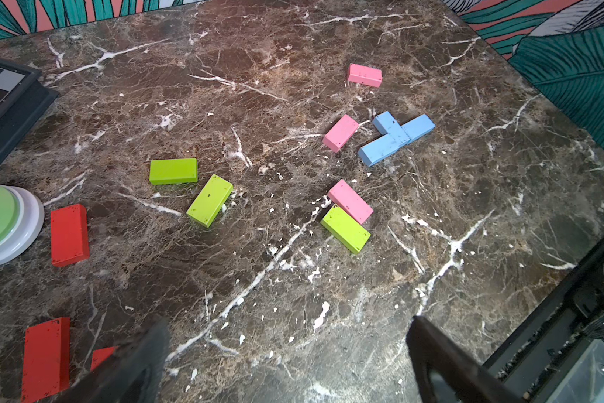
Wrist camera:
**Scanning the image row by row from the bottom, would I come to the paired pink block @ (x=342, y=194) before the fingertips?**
No.

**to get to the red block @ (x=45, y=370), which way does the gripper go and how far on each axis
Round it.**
It's 22 cm left, 16 cm down and 7 cm forward.

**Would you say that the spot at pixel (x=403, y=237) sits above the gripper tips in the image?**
Yes.

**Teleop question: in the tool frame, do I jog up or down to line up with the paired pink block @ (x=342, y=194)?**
To aim directly at the paired pink block @ (x=342, y=194), the end effector must shift, in its own frame, down.

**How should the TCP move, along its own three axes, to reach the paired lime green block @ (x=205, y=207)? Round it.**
Using the gripper's own axes, the move from the fingertips to the paired lime green block @ (x=205, y=207) is 10 cm left, 7 cm down and 21 cm forward.

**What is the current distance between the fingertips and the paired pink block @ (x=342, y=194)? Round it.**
The paired pink block @ (x=342, y=194) is 27 cm away.

